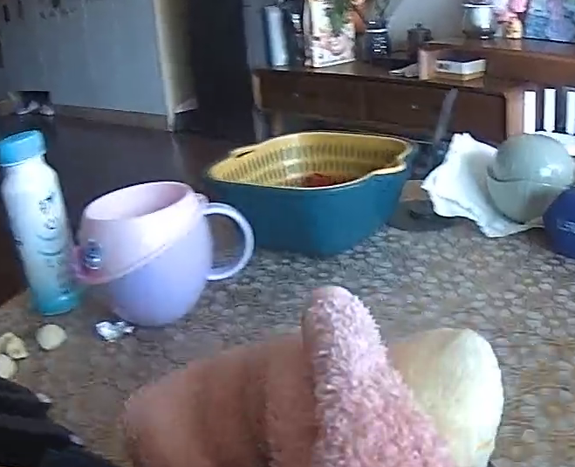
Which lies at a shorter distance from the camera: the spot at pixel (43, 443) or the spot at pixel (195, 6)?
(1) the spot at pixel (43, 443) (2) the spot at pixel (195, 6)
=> 1
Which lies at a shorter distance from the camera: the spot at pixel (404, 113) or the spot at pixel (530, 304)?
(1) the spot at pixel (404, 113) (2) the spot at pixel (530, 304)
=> 2
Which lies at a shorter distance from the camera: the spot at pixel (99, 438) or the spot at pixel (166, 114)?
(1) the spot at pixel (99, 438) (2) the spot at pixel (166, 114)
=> 1
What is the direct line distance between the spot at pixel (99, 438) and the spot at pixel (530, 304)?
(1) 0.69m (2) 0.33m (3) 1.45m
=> 2
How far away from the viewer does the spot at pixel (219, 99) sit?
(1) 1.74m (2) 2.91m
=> 2
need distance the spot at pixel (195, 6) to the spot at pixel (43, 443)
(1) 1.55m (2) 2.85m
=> 2
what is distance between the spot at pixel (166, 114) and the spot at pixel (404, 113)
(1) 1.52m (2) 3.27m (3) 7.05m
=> 1
